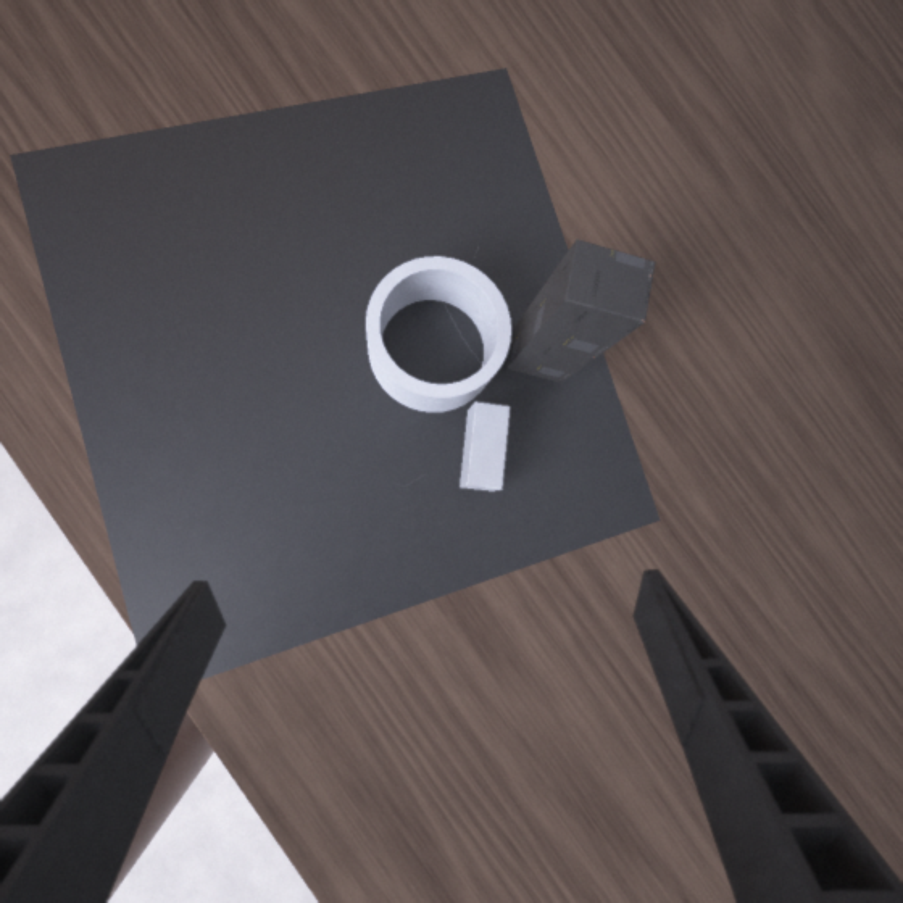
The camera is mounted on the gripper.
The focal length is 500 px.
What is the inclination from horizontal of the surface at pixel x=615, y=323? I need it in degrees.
89

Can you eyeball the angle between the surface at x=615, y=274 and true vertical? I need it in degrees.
90

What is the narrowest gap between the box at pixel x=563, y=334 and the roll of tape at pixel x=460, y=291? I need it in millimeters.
9

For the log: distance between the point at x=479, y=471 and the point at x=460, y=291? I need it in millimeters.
126

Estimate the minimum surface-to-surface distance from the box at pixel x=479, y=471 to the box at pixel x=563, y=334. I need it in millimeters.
35

